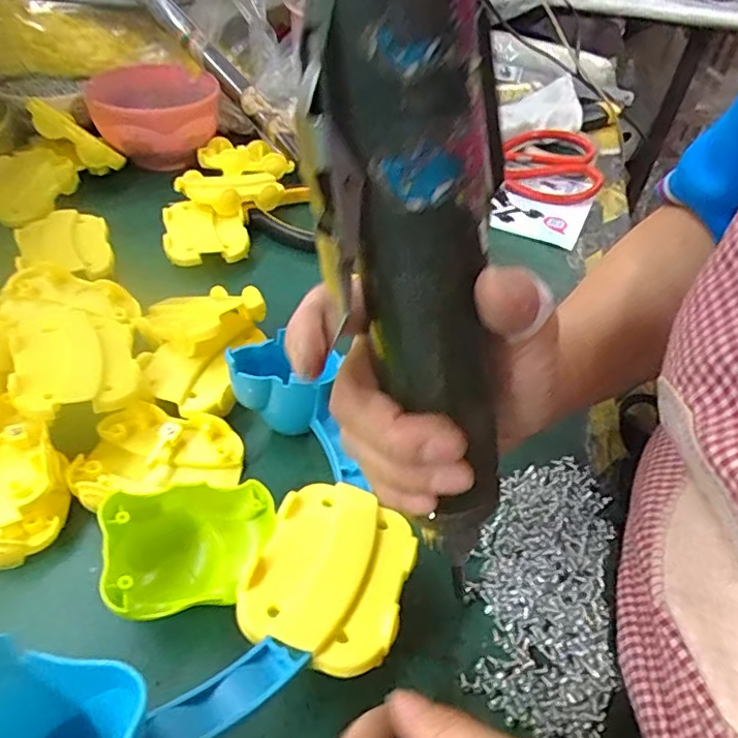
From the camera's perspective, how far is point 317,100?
0.477ft

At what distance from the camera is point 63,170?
0.480 metres

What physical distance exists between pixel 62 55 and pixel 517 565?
0.556 m

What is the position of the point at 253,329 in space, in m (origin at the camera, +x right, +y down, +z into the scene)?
(-0.076, -0.026, 0.382)

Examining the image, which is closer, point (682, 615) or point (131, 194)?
point (682, 615)

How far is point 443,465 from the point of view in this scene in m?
0.195

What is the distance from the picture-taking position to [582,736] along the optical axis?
0.245 meters

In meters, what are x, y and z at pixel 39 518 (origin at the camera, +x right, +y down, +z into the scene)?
(-0.162, 0.074, 0.284)

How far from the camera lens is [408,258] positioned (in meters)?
0.162

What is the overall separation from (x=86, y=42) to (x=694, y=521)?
23.41 inches

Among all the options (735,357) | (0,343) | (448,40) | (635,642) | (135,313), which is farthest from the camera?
(135,313)

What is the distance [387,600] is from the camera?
9.27 inches

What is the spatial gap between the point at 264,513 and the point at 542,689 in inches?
5.97

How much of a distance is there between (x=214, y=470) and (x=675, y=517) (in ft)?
0.749

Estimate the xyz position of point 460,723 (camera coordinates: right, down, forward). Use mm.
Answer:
(31, 119, 195)

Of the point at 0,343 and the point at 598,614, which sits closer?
the point at 598,614

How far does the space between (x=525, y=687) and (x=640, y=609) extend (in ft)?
0.202

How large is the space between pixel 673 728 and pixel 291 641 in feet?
0.480

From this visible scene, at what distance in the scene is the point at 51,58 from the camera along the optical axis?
0.506 meters

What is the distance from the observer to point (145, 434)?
33.2cm

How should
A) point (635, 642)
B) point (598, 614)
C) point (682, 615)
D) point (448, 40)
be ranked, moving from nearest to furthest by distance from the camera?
point (448, 40)
point (682, 615)
point (635, 642)
point (598, 614)

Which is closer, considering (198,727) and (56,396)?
(198,727)

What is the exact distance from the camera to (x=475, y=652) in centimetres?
27.0
